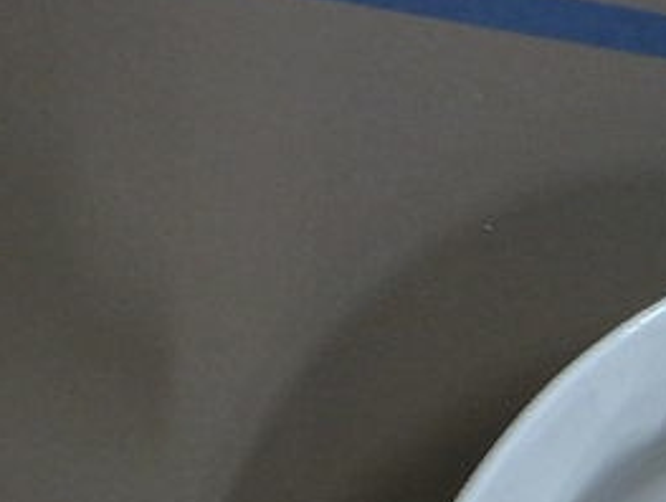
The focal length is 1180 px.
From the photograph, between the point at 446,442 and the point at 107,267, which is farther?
the point at 446,442

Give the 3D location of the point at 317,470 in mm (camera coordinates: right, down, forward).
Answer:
(-3, 42, 228)

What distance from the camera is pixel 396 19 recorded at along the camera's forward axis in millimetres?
234

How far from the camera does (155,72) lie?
8.43 inches

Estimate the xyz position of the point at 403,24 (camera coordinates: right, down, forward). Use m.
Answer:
(0.014, -0.046, 0.234)

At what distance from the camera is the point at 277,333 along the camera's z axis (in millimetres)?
224

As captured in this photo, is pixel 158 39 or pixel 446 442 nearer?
pixel 158 39

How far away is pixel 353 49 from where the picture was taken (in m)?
0.23

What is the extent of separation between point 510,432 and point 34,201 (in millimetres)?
92

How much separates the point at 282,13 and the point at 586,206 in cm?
7.9

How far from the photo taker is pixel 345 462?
231mm

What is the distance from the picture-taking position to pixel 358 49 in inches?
9.07

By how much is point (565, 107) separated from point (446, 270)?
0.148 feet

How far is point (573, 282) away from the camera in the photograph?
0.25m

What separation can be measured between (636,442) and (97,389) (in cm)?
10.3

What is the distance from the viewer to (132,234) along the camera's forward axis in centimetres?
21.3

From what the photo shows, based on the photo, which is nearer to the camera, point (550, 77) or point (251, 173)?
point (251, 173)

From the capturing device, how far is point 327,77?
8.97 inches

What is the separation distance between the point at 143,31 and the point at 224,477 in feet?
0.27

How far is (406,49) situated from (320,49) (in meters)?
0.02

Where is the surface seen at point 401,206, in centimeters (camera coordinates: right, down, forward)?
(1.4, -0.9, 23.5)
